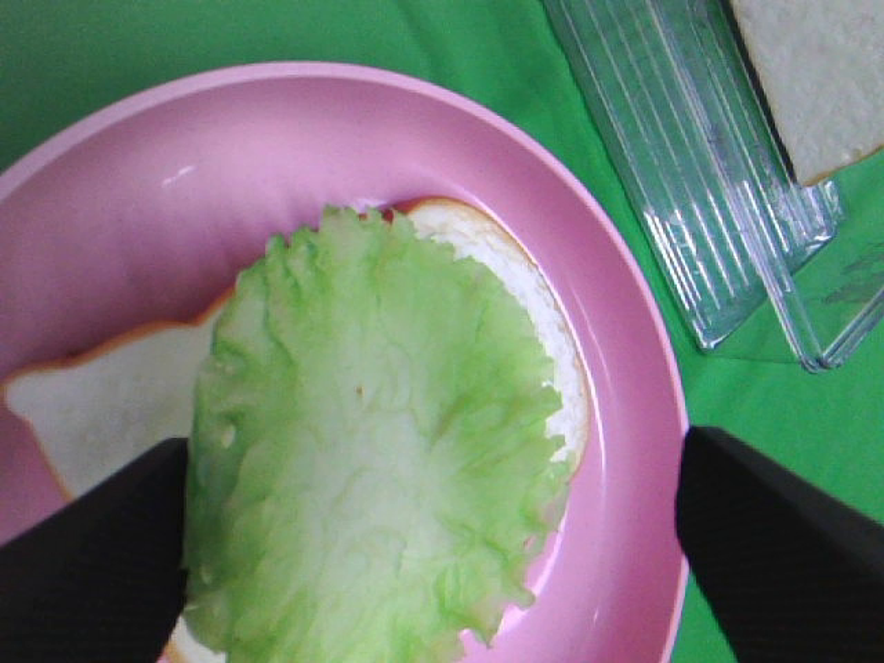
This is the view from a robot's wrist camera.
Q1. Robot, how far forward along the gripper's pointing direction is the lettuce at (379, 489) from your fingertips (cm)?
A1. 3.1cm

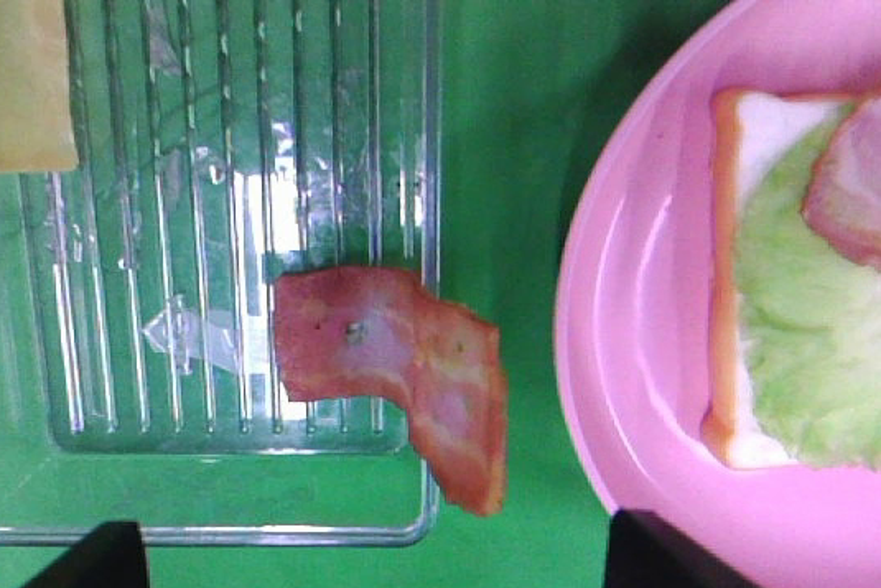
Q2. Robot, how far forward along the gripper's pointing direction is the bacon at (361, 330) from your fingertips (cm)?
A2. 13.8cm

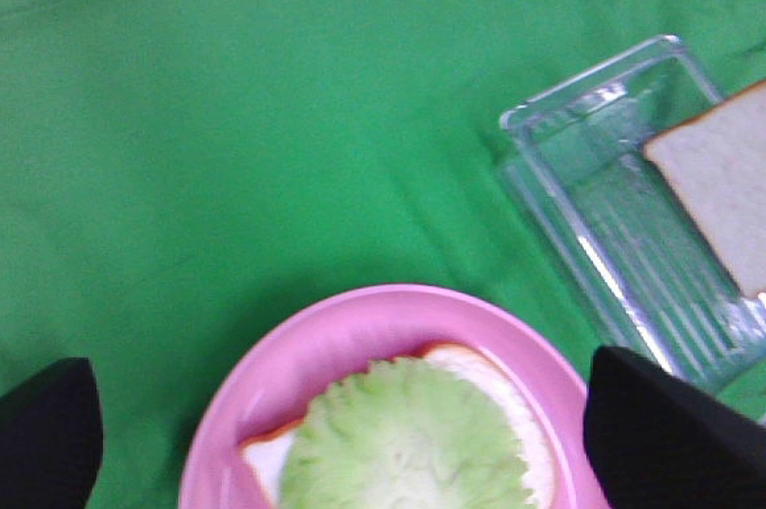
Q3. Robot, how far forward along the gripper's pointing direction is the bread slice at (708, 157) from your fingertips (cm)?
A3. 26.0cm

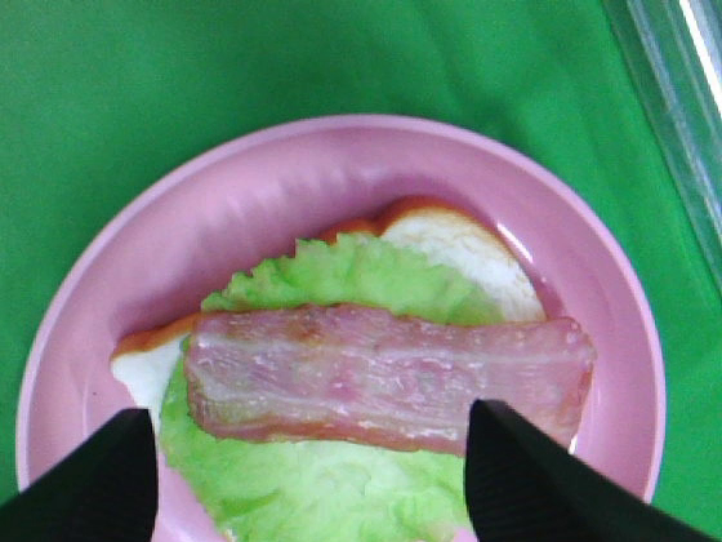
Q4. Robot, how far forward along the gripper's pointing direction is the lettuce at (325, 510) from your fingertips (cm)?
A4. 6.9cm

